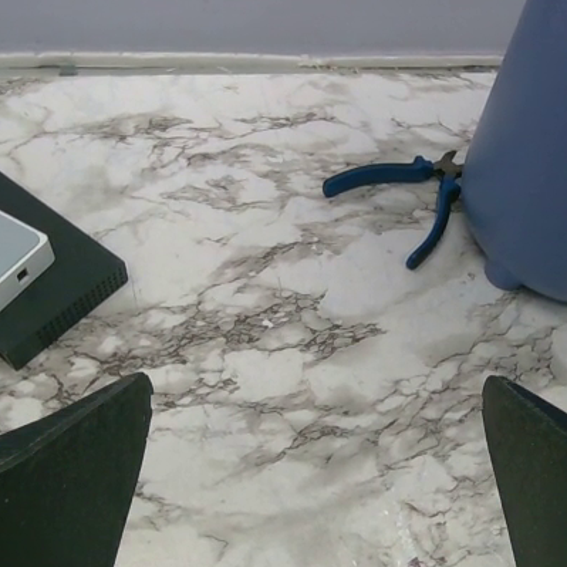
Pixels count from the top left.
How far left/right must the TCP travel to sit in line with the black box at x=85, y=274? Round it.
Left 0.17 metres.
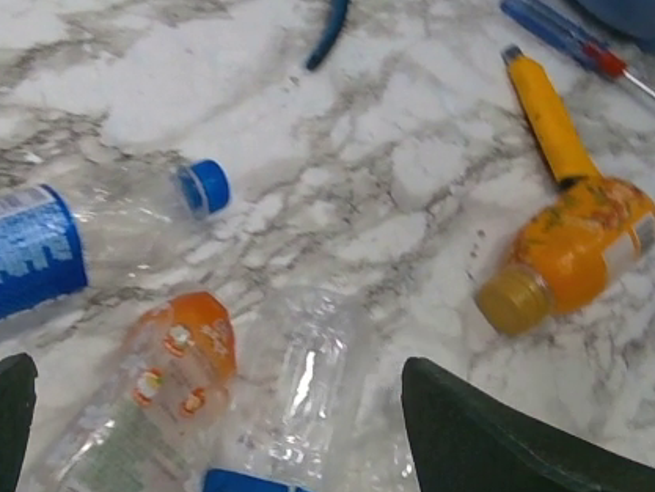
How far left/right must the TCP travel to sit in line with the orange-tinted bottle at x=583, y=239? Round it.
Right 0.21 metres.
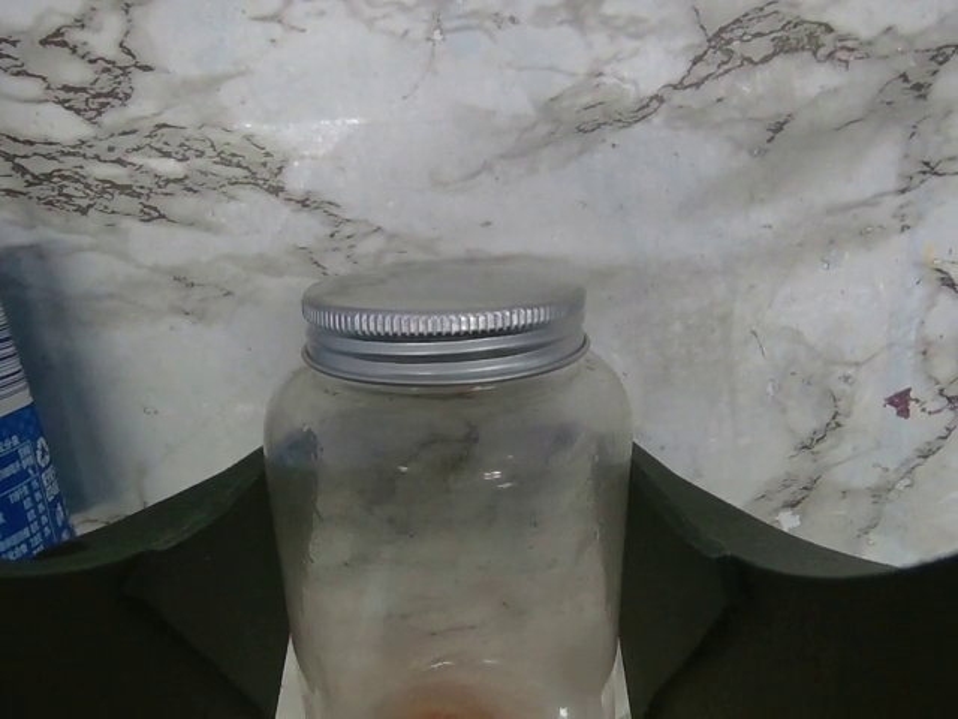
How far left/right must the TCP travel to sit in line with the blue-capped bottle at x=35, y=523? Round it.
Left 0.09 metres.
